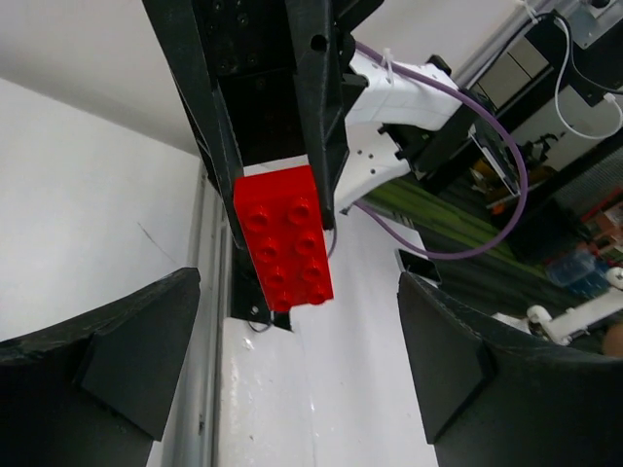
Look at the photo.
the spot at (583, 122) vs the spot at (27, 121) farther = spot at (583, 122)
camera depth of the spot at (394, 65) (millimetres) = 387
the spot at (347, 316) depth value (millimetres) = 759
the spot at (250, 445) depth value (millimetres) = 502
